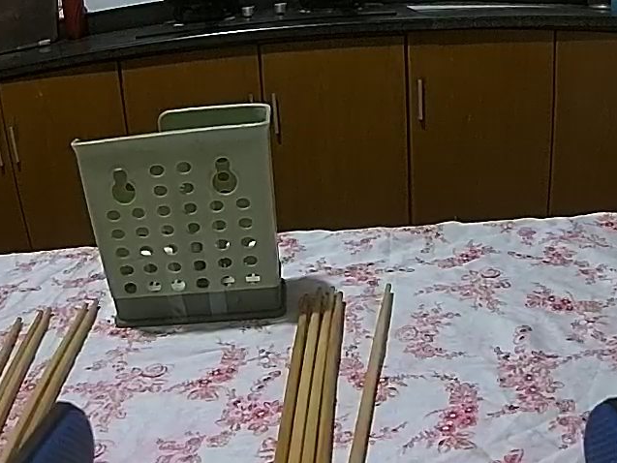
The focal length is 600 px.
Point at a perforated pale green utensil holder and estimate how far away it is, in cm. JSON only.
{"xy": [180, 200], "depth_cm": 39.1}
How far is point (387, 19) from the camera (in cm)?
147.0
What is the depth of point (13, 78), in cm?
145.3
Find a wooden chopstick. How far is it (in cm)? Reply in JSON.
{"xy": [298, 344], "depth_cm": 39.3}
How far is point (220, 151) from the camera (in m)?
0.38
